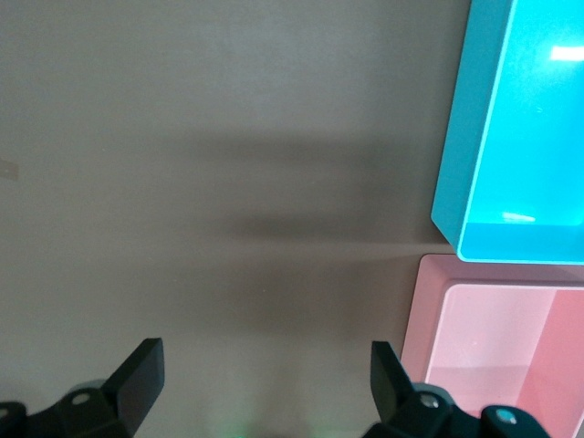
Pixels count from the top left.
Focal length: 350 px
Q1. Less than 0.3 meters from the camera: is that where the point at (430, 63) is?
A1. no

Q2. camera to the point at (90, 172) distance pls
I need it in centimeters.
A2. approx. 44.1 centimeters

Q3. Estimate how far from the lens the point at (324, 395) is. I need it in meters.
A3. approx. 0.586 meters

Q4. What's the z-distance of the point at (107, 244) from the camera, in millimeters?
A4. approx. 476 millimeters

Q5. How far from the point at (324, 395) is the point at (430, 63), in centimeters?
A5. approx. 51.9 centimeters

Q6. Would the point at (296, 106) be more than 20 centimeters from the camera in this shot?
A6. yes

